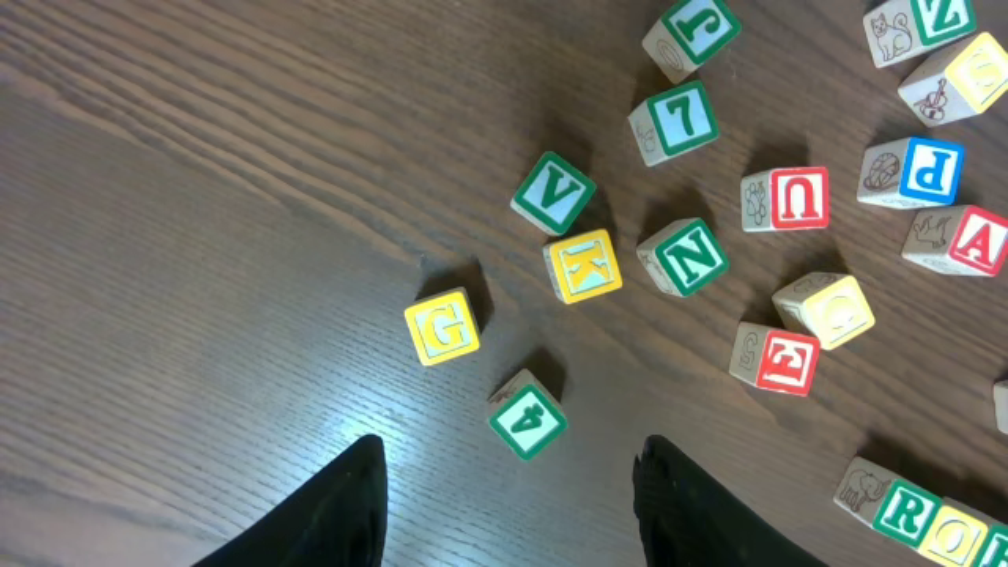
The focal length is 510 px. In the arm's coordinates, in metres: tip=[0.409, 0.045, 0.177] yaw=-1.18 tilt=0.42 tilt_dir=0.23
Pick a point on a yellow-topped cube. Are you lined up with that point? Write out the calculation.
Yellow-topped cube: at (438, 315)
Where the gripper would land: (482, 340)
Error right in the picture ≈ -0.021 m
Error up in the picture ≈ 0.012 m
Picture right, in the arm's axes = (cos(yaw), sin(yaw)) = (cos(-1.18), sin(-1.18)) = (0.381, -0.925)
Picture up, in the arm's axes = (-sin(yaw), cos(yaw)) = (0.925, 0.381)
Move = error right * picture right + error up * picture up = -0.021 * (0.381, -0.925) + 0.012 * (0.925, 0.381) = (0.003, 0.024) m
New position = tip + move = (0.409, 0.045) + (0.003, 0.024) = (0.412, 0.069) m
Distance to move = sqrt(0.003^2 + 0.024^2) = 0.024 m
Lined up (within 0.02 m)? 0.024 >= 0.02, so no
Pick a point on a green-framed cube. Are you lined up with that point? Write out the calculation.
Green-framed cube: at (555, 194)
Where the gripper would land: (482, 340)
Error right in the picture ≈ 0.034 m
Error up in the picture ≈ 0.070 m
Picture right, in the arm's axes = (cos(yaw), sin(yaw)) = (cos(-1.18), sin(-1.18)) = (0.381, -0.925)
Picture up, in the arm's axes = (-sin(yaw), cos(yaw)) = (0.925, 0.381)
Move = error right * picture right + error up * picture up = 0.034 * (0.381, -0.925) + 0.070 * (0.925, 0.381) = (0.078, -0.005) m
New position = tip + move = (0.409, 0.045) + (0.078, -0.005) = (0.487, 0.040) m
Distance to move = sqrt(0.078^2 + (-0.005)^2) = 0.078 m
Lined up (within 0.02 m)? 0.078 >= 0.02, so no
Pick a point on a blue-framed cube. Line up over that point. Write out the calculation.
Blue-framed cube: at (911, 167)
Where the gripper would land: (482, 340)
Error right in the picture ≈ 0.214 m
Error up in the picture ≈ 0.088 m
Picture right, in the arm's axes = (cos(yaw), sin(yaw)) = (cos(-1.18), sin(-1.18)) = (0.381, -0.925)
Picture up, in the arm's axes = (-sin(yaw), cos(yaw)) = (0.925, 0.381)
Move = error right * picture right + error up * picture up = 0.214 * (0.381, -0.925) + 0.088 * (0.925, 0.381) = (0.163, -0.164) m
New position = tip + move = (0.409, 0.045) + (0.163, -0.164) = (0.572, -0.119) m
Distance to move = sqrt(0.163^2 + (-0.164)^2) = 0.231 m
Lined up before moving (within 0.02 m)? 0.231 >= 0.02, so no
